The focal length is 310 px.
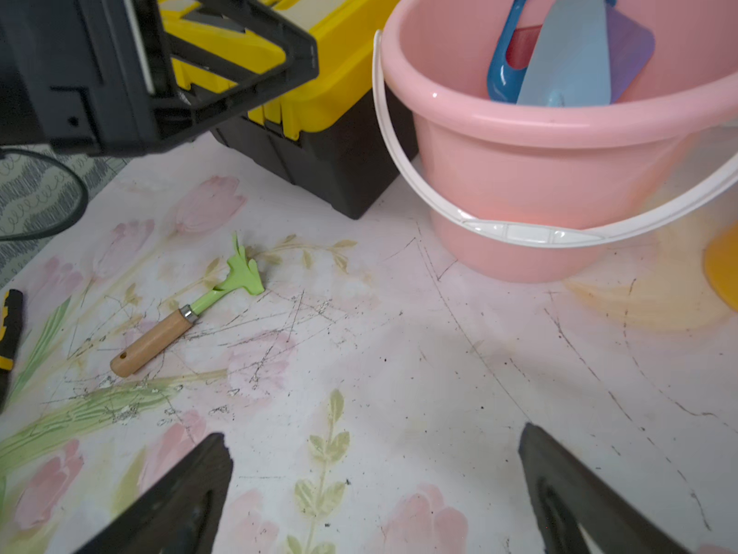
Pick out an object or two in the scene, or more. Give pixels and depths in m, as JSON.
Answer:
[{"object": "green rake", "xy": [239, 273], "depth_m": 0.359}]

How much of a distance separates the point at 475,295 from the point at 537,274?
55mm

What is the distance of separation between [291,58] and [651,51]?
0.257m

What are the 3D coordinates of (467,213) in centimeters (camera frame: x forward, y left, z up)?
(21.3, -6.8, 4.1)

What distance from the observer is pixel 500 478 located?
0.222 metres

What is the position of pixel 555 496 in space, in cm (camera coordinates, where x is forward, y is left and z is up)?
(7.9, -4.8, -5.2)

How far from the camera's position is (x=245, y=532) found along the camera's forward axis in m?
0.240

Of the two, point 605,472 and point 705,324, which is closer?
point 605,472

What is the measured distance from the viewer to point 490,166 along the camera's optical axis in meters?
0.173

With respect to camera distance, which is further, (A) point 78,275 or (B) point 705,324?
(A) point 78,275

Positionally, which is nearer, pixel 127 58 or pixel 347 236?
pixel 127 58

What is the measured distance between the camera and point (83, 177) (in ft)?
1.780

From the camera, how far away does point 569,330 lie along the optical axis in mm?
260

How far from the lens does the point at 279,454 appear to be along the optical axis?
0.859 ft

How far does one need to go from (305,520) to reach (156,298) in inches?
11.56

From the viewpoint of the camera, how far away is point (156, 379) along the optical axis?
324mm

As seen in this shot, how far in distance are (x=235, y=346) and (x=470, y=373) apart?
23.1 cm

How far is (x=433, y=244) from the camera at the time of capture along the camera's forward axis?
1.086ft
